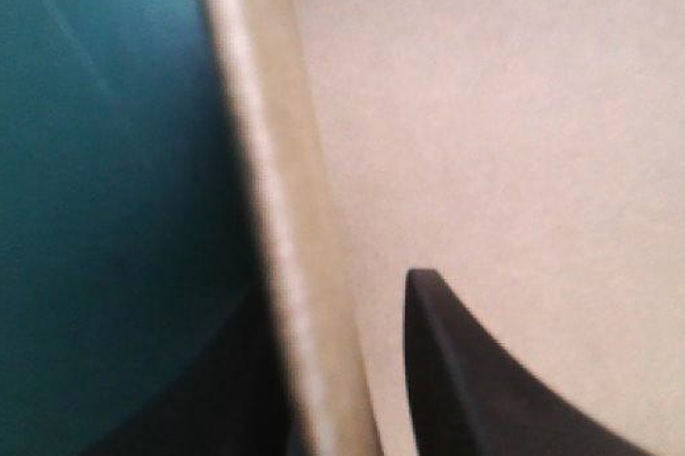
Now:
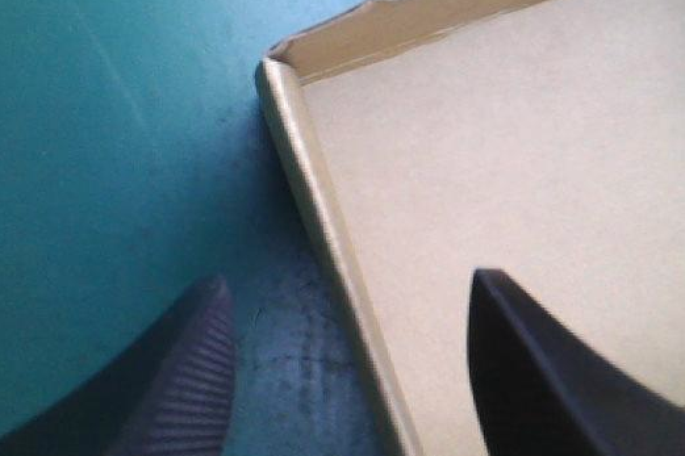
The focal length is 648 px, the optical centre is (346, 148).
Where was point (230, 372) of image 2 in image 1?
on the gripper
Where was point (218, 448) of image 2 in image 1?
on the gripper
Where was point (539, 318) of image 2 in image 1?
on the gripper
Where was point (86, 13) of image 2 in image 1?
out of view
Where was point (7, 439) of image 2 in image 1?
on the gripper
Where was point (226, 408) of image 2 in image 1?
on the gripper
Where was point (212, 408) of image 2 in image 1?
on the gripper
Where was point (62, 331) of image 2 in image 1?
out of view
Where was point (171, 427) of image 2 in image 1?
on the gripper
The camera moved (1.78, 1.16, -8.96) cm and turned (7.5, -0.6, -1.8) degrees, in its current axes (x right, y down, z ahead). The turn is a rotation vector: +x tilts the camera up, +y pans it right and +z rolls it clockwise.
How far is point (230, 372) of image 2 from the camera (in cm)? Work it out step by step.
Same point in image 1: it moves with the camera, so can't triangulate
Depth: about 11.4 cm
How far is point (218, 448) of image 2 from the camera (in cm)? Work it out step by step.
Same point in image 1: it moves with the camera, so can't triangulate
Depth: about 10.8 cm
